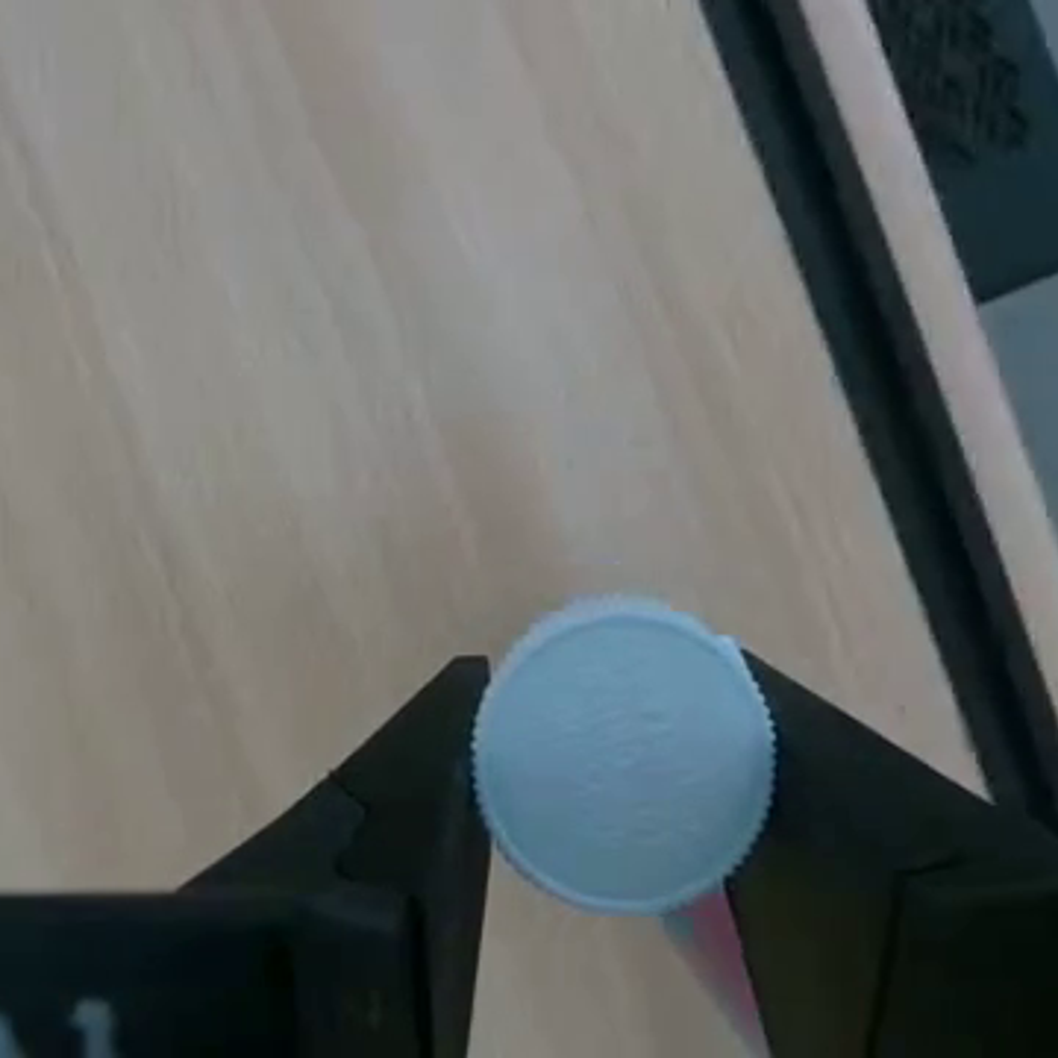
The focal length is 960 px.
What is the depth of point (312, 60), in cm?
14.8
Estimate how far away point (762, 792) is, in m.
0.08
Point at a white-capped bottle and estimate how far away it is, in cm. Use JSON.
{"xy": [627, 747], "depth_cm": 8.3}
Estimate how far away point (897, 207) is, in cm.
19.8
